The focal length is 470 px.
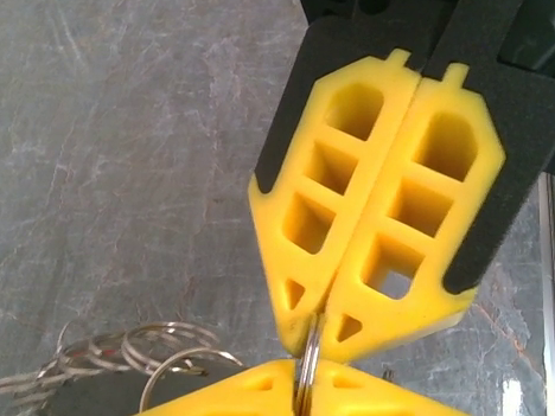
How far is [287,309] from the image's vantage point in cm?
9.8

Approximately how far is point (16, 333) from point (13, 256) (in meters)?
0.059

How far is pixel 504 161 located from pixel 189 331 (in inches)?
9.36

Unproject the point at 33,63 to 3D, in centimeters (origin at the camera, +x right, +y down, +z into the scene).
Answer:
(-23.5, -14.0, 45.6)

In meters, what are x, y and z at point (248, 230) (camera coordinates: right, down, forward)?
(-0.020, 0.016, 0.328)

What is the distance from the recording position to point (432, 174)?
0.273 feet

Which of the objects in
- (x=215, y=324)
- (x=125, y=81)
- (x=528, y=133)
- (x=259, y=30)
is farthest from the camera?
(x=259, y=30)

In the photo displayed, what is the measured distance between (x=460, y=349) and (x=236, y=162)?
8.20 inches

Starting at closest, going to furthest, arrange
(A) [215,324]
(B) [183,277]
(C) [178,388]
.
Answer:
(C) [178,388], (A) [215,324], (B) [183,277]

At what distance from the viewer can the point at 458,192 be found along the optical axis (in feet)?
0.266

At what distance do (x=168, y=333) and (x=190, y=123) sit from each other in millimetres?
192

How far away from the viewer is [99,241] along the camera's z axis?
32.4 cm

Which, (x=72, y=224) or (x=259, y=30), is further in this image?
(x=259, y=30)

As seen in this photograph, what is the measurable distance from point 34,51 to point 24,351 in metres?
0.321

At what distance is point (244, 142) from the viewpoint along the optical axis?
38.3 cm

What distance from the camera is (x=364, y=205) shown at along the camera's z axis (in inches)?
3.49

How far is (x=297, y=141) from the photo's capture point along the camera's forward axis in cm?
9.8

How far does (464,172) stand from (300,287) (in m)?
0.041

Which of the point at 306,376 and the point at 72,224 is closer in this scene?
the point at 306,376

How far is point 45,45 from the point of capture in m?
0.475

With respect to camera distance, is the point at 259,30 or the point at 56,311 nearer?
the point at 56,311

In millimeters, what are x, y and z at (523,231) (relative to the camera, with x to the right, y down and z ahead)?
(175, 17, 323)

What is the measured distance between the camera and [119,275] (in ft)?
1.007
